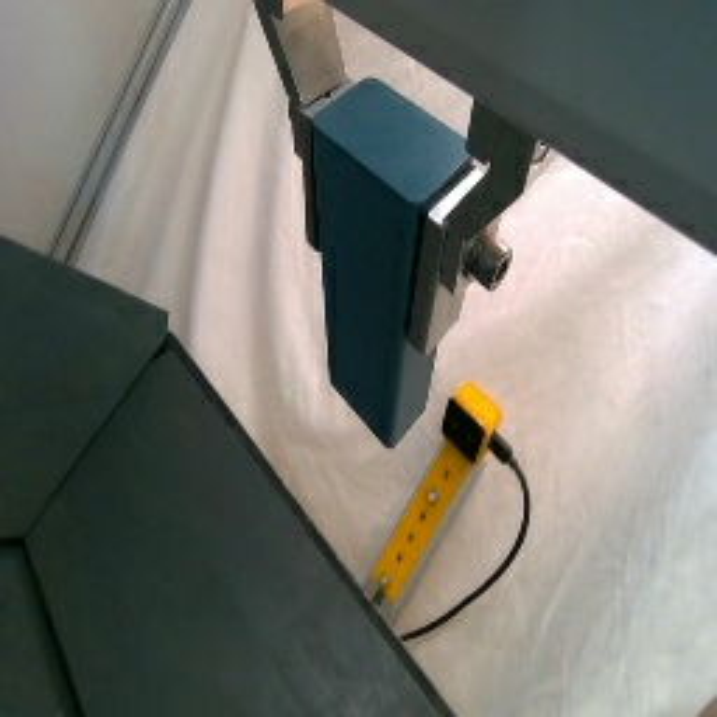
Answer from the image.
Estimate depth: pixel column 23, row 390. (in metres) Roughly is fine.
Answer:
0.40 m
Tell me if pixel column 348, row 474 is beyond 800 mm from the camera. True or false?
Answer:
false
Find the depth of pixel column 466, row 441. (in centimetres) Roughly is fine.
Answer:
40 cm
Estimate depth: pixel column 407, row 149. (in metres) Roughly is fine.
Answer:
0.12 m
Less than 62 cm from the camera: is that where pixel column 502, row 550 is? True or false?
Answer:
true
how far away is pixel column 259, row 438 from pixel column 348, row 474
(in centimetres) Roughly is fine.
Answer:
13 cm
